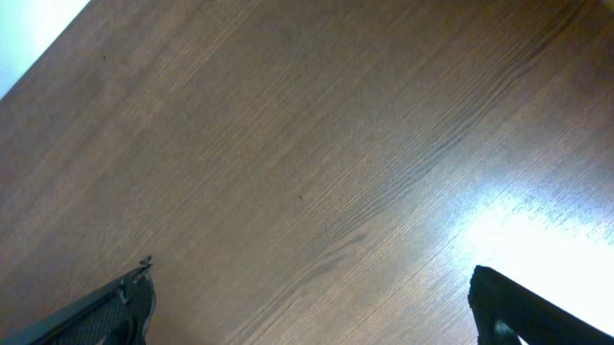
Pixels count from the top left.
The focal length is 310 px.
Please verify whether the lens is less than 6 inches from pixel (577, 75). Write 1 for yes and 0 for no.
0
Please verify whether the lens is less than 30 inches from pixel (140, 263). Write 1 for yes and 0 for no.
1
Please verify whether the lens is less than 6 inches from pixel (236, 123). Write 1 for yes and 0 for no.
0
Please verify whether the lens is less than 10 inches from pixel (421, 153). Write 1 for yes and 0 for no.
0
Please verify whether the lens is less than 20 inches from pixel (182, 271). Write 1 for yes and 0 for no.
1
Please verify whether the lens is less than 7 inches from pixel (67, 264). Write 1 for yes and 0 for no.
0
